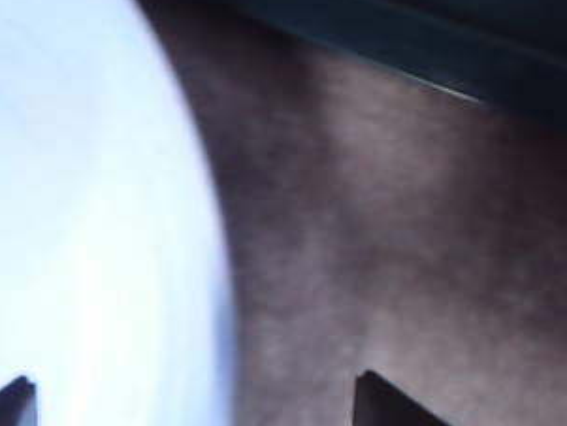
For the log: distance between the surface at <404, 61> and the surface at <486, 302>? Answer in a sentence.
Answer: The distance from the surface at <404, 61> to the surface at <486, 302> is 4.3 cm.
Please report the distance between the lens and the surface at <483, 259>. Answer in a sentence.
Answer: Relative to the camera, the surface at <483, 259> sits at a depth of 14.8 cm.
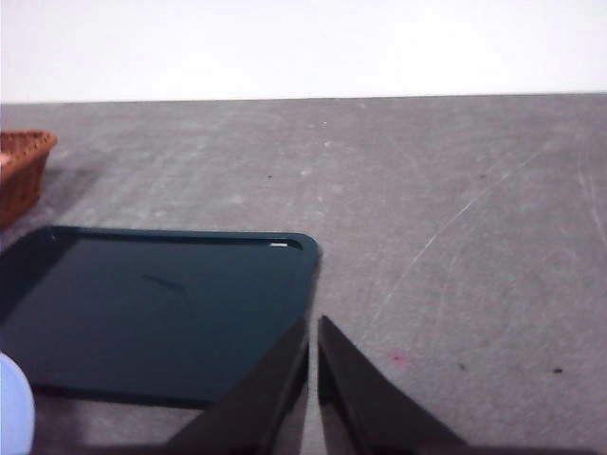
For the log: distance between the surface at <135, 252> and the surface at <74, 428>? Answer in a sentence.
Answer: The distance from the surface at <135, 252> to the surface at <74, 428> is 16.1 cm.
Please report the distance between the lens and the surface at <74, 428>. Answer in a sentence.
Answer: Relative to the camera, the surface at <74, 428> sits at a depth of 23.1 cm.
